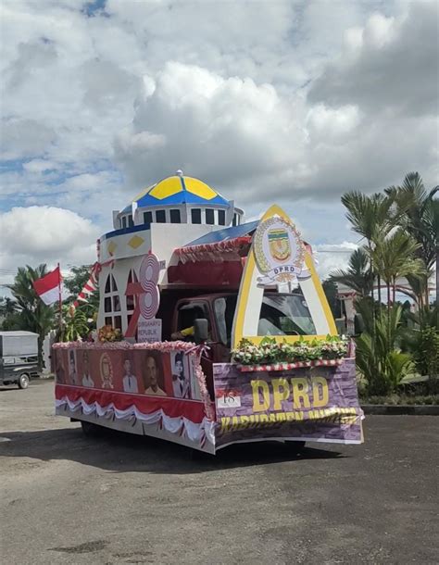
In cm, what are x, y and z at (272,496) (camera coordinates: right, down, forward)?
(52, 211, 661)

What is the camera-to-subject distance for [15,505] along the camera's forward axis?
23.2 feet

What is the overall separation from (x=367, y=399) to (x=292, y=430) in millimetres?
5430

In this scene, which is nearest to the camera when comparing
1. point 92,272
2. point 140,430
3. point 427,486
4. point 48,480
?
point 427,486

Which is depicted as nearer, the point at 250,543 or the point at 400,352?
the point at 250,543

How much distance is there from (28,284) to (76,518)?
3427 cm

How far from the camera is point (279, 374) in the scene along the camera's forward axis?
838 centimetres

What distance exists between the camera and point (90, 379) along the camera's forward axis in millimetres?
11500

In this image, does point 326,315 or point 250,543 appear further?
point 326,315

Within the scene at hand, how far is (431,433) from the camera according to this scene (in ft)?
32.7

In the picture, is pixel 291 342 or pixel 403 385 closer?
pixel 291 342

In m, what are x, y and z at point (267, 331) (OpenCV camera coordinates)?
(0.62, 0.63, 8.71)

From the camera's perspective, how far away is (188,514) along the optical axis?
243 inches

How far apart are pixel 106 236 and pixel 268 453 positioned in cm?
463

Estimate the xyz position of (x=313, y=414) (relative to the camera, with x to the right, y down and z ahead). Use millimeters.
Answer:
(1187, 1666, 8469)

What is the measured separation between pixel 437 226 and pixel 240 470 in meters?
17.7

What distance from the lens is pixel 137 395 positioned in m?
9.85

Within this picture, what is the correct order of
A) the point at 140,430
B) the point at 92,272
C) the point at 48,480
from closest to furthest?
the point at 48,480, the point at 140,430, the point at 92,272

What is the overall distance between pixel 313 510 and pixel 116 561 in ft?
6.29

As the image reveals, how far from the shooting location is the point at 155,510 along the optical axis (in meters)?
6.37

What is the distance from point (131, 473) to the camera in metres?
8.33

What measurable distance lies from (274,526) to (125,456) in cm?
457

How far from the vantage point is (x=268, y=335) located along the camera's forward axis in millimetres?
8586
